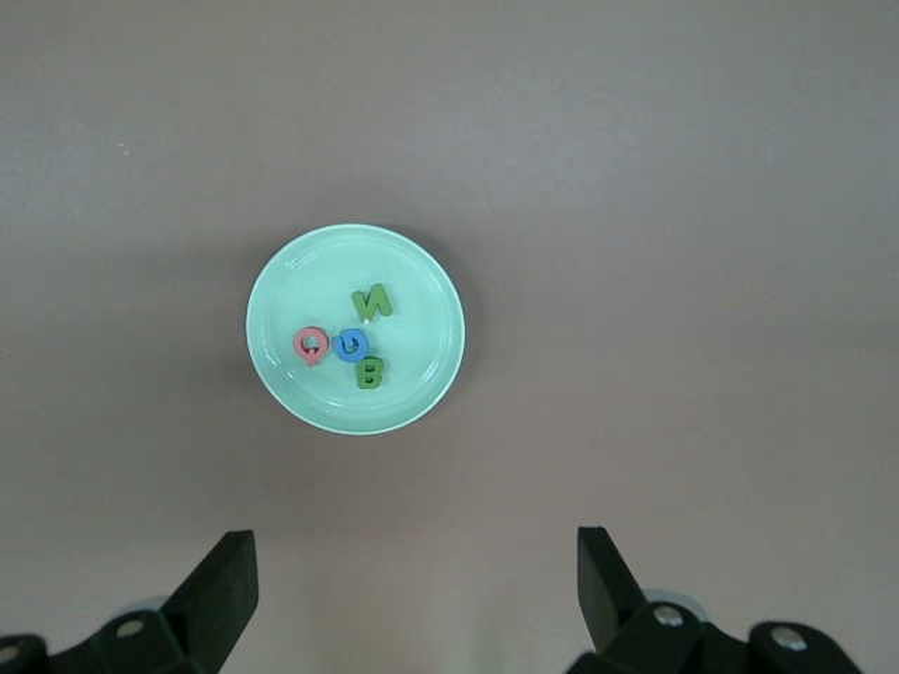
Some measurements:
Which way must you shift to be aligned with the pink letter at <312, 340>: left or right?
Left
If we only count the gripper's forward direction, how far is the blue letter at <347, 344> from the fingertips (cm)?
Roughly 35.2 cm
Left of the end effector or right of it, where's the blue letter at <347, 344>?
Left
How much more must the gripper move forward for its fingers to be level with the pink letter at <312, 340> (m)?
Roughly 0.357 m
